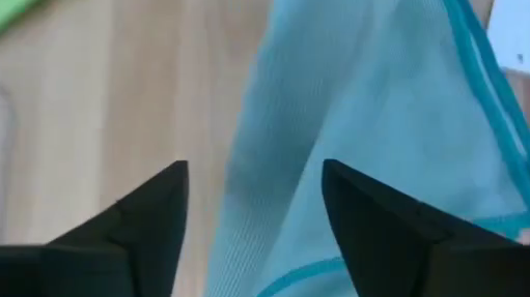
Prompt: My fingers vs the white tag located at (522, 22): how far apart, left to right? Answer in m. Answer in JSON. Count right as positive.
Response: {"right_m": 0.145}

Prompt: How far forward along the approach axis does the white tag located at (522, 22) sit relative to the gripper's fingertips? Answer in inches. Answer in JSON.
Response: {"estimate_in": 3.4}

